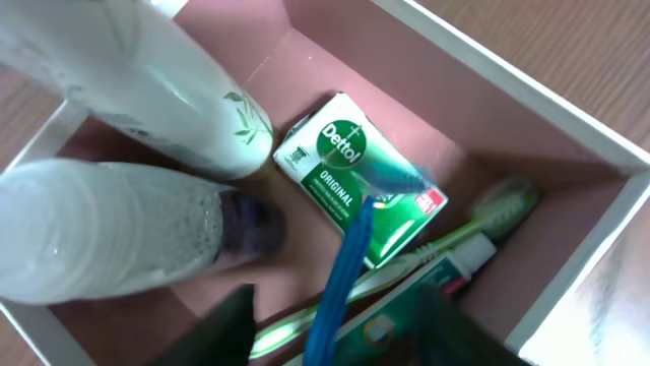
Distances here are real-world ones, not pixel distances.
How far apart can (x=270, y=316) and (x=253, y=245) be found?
0.059 metres

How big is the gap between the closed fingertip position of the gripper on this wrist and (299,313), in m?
0.114

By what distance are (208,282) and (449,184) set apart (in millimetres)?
162

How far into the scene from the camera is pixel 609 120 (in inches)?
7.80

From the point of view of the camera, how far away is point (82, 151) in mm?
158

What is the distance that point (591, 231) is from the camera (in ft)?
0.363

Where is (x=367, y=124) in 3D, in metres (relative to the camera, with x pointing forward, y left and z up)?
(0.186, -0.022, 0.033)

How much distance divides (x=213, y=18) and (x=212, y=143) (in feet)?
0.266

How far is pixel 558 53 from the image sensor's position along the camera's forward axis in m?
0.208

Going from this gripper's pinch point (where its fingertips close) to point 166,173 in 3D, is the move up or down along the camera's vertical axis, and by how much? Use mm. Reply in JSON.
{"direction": "up", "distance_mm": 37}

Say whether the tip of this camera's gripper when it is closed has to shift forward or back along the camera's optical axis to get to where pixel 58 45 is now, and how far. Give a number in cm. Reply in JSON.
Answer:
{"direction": "back", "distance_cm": 2.4}

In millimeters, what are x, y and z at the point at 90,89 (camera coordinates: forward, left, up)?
(84, 61, 24)

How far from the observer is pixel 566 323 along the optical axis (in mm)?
184

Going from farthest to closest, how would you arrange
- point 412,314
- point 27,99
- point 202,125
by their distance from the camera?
point 27,99
point 202,125
point 412,314

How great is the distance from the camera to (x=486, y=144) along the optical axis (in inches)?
6.72

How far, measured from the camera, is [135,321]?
0.165m

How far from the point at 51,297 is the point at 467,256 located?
179mm

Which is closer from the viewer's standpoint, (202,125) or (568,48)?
(202,125)

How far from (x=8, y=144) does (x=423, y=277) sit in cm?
30.7

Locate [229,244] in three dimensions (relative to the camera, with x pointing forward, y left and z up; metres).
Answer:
(0.136, 0.040, -0.025)

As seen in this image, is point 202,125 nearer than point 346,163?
Yes

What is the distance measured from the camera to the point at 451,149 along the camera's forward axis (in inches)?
7.93

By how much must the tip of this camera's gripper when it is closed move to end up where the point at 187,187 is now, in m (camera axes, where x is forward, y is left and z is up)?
(0.022, 0.049, 0.032)

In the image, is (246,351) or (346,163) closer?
(246,351)

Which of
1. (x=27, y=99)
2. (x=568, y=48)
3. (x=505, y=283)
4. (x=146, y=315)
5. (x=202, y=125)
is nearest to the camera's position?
(x=202, y=125)

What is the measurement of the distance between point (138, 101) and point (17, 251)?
49mm

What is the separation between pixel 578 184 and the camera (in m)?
0.141
